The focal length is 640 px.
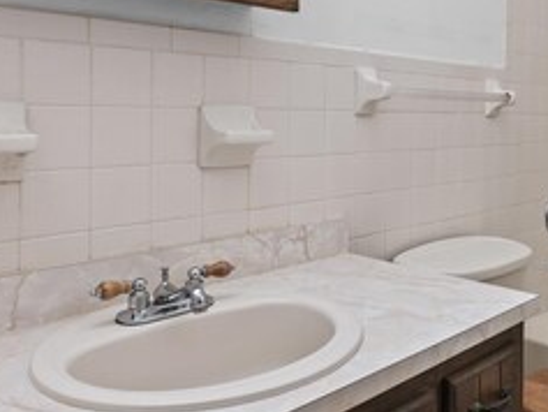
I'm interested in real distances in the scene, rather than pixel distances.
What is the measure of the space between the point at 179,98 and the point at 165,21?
150 millimetres

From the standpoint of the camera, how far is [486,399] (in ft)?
3.92

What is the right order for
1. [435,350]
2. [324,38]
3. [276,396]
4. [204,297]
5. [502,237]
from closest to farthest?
[276,396] < [435,350] < [204,297] < [324,38] < [502,237]

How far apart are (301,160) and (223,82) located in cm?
28

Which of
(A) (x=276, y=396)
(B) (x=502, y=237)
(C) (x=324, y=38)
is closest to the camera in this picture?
(A) (x=276, y=396)

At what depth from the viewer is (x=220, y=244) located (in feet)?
4.54

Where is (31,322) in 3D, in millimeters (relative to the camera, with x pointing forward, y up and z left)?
(1174, -175, 377)

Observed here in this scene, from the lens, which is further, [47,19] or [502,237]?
[502,237]

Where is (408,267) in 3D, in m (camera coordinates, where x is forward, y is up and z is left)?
(1.52, -0.14, -0.32)

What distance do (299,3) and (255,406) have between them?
92 cm

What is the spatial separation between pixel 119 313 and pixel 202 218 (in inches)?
10.4

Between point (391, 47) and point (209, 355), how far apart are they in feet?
3.07

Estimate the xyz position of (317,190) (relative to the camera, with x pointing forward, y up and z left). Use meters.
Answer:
(1.57, 0.04, -0.12)

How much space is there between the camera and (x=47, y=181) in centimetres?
117

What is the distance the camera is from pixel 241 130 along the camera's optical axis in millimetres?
1342

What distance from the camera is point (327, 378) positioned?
0.91m

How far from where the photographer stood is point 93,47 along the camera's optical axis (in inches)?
46.6

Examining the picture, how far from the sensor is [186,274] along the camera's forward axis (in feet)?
4.37

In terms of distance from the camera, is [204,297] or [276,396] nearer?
[276,396]

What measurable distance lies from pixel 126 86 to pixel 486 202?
1279 millimetres

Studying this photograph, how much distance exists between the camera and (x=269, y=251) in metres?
1.46

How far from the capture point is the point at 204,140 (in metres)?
1.33

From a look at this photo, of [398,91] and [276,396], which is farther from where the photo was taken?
[398,91]
